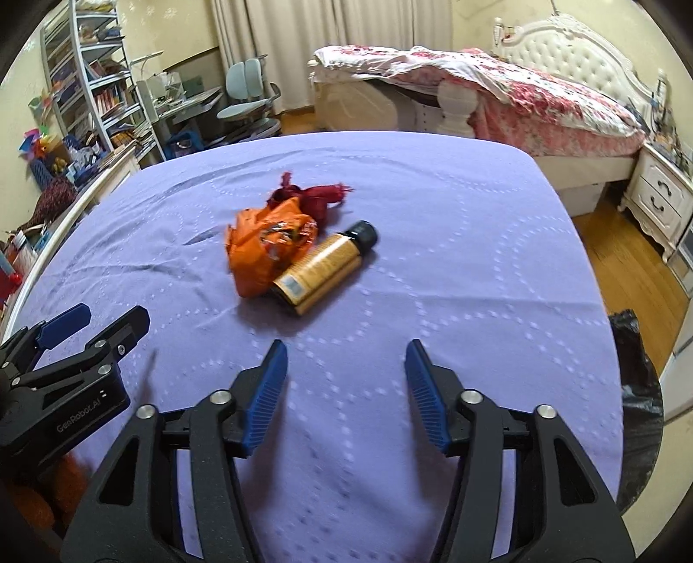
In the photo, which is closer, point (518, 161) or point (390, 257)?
point (390, 257)

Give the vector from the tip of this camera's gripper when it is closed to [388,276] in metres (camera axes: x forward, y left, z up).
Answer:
(0.027, -0.023, 0.039)

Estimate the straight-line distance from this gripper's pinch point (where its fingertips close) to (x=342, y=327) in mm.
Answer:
15

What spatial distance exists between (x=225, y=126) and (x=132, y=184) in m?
2.36

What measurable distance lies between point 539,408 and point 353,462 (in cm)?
7.6

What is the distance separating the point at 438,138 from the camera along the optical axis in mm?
281

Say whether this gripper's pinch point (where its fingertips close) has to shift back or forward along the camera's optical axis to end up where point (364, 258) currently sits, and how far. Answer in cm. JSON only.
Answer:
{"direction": "forward", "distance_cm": 3.9}

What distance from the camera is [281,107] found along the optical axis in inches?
90.98

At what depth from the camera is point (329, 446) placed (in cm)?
9.9

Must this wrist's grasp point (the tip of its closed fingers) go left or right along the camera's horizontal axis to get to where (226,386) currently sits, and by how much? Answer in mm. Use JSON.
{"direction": "left", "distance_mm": 64}

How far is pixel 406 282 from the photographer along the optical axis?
15.1cm

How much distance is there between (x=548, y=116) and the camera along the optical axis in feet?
1.62

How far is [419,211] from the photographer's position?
19.3 cm

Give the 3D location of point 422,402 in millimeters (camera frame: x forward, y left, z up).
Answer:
(89, -28, -45)

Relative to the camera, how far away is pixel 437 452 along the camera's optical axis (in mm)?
91

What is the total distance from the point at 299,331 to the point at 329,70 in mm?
1589

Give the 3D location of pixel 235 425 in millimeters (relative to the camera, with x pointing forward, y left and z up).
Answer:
(65, 33, -43)

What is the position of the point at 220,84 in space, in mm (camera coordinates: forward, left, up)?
(1895, 1256, 1936)

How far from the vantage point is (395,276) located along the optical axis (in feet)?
0.51

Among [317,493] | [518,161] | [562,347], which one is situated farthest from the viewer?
[518,161]

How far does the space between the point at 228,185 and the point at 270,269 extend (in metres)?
0.19

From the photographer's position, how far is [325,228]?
193 mm

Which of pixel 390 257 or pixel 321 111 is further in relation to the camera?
pixel 321 111

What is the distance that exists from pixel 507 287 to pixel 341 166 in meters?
0.19

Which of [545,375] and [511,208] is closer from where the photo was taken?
[545,375]

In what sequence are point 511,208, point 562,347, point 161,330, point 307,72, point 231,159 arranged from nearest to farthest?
point 562,347, point 161,330, point 511,208, point 231,159, point 307,72

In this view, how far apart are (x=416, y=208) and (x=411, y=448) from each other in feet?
0.54
